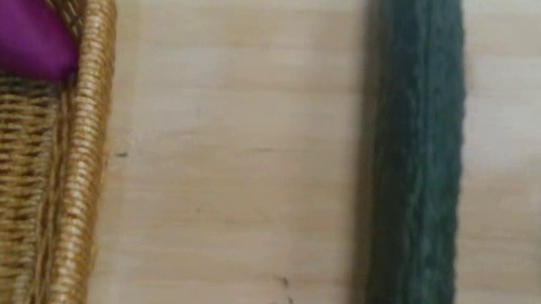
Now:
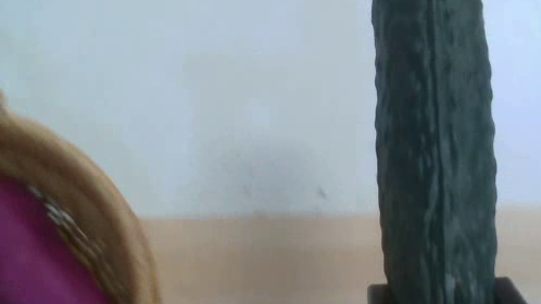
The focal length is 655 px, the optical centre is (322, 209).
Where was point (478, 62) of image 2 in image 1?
moved
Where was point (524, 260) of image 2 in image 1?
[532, 28]
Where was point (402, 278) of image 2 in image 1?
moved
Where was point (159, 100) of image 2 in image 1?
out of view
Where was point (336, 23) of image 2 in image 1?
out of view
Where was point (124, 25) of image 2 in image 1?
out of view
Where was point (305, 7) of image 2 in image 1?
out of view
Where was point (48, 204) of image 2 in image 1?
out of view
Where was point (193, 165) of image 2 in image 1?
out of view
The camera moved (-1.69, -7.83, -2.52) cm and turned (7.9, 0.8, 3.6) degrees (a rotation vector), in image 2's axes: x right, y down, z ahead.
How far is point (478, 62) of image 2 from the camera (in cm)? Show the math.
In image 1: it moved, so can't triangulate
Depth ~ 16.0 cm
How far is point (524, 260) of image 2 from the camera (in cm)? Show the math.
In image 1: (532, 28)
Lens distortion: small
Without the rotation = (532, 28) rotated by (-7.9, -0.8, -3.6) degrees = (507, 111)
Disparity in y = 111 - 260 = -149 px
Pixels from centre = 111 - 209 = -98 px
Depth = (focal length * move down - pixels from centre * move ahead) / disparity = (655 * (-7.83) - (-98) * (-2.52)) / (-149) = (-5128.65 - 246.96) / (-149) = -5375.61 / (-149) = 36.1 cm
